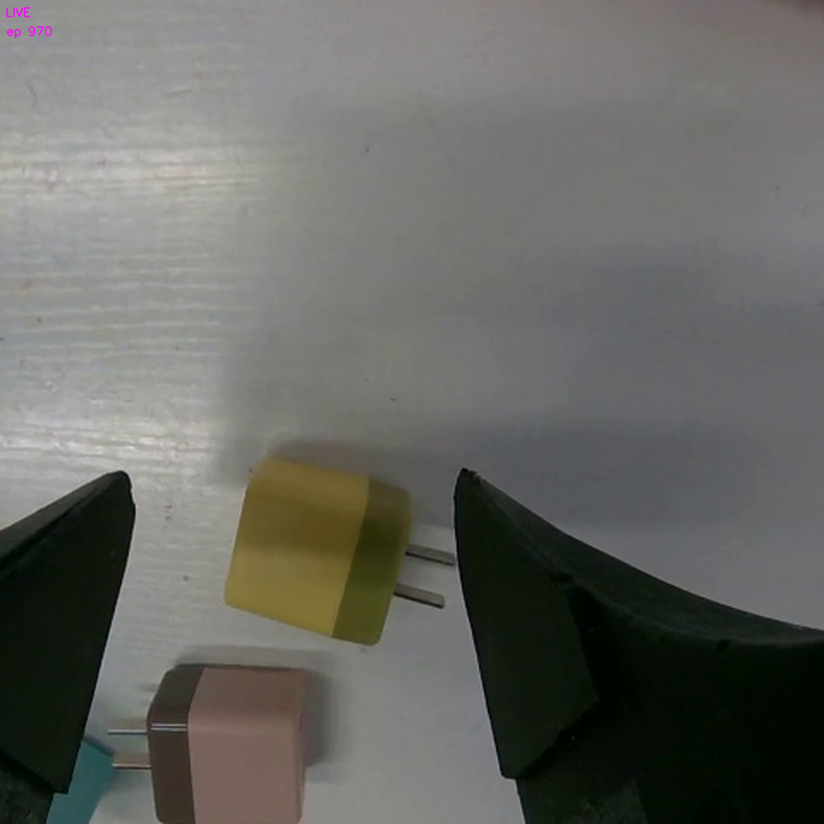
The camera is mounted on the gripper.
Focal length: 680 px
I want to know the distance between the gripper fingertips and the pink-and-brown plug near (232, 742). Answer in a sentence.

The pink-and-brown plug near (232, 742) is 9.1 cm away.

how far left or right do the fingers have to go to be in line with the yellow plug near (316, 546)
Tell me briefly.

Best guess: 0.6 cm to the right.

